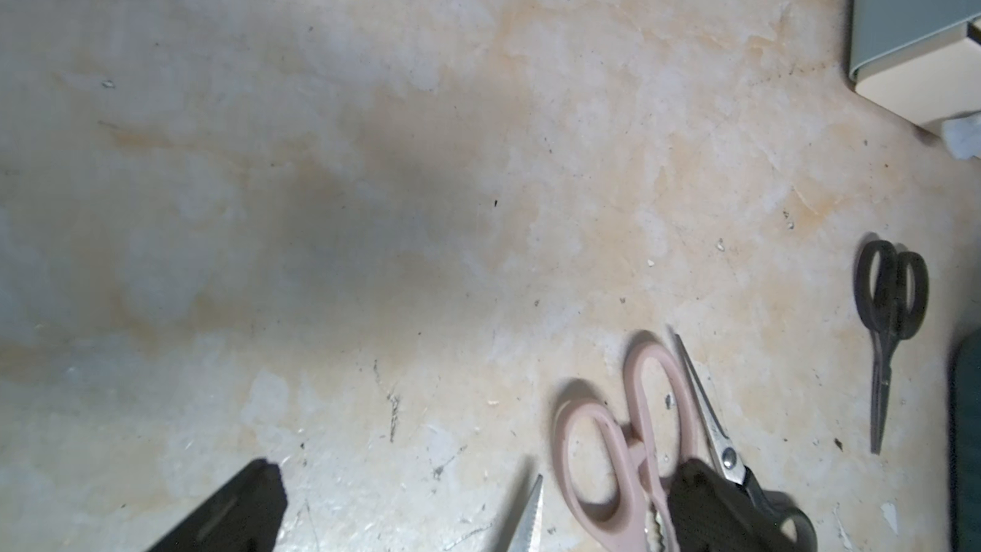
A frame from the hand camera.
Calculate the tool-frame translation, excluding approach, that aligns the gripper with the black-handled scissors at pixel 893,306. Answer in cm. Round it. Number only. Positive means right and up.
25, -6
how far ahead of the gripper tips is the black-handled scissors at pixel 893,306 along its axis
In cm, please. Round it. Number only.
14
